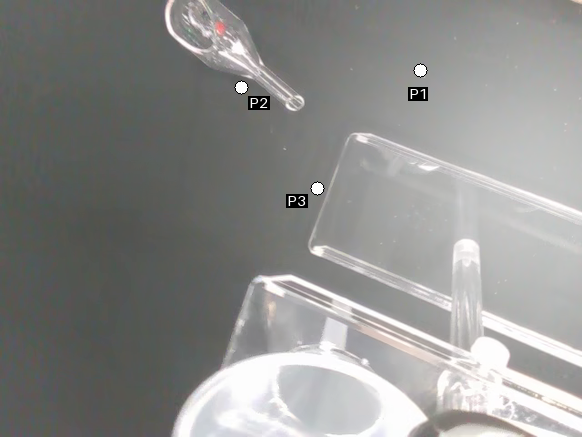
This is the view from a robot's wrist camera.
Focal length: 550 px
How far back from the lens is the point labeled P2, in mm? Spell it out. Three hundred eighty-two millimetres.
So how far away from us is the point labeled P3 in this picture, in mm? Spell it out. Three hundred ninety-four millimetres.
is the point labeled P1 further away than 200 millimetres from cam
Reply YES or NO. YES.
